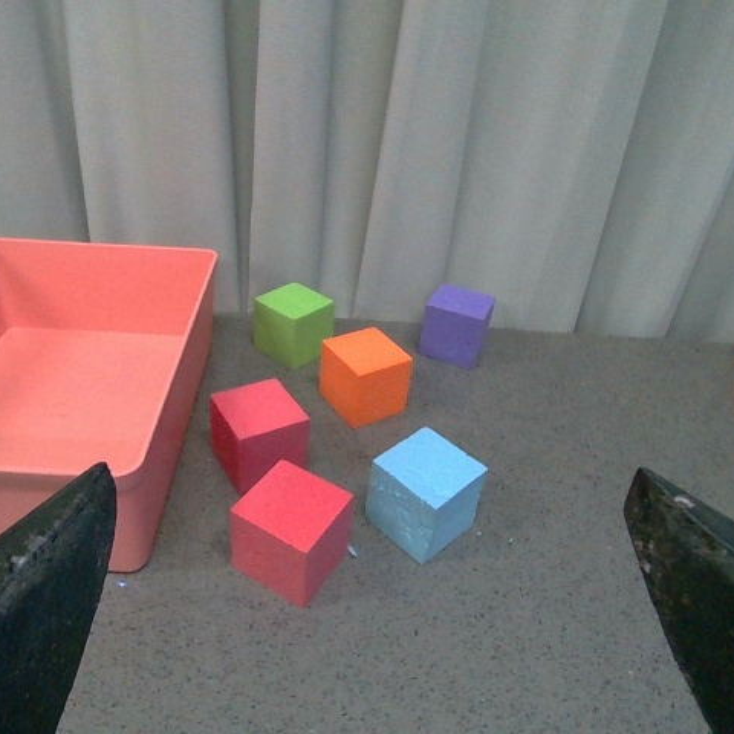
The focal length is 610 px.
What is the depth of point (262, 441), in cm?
45.6
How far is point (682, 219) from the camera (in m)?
0.643
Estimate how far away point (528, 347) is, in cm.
69.8
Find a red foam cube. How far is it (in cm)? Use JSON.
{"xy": [260, 427], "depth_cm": 45.6}
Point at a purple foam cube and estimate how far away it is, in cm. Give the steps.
Location: (457, 312)
Endpoints: (445, 362), (465, 289)
Size in the image = √((465 - 445)² + (362 - 289)²) = 76 px
Real size ≈ 8.1 cm
Distance from the camera = focal length × real size / size in the image = 610 × 8.1 / 76 = 65.0 cm
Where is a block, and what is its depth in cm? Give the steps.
Location: (291, 520)
Endpoints: (258, 580), (320, 478)
Size in the image = √((320 - 258)² + (580 - 478)²) = 119 px
Real size ≈ 7.9 cm
Distance from the camera = focal length × real size / size in the image = 610 × 7.9 / 119 = 40.5 cm
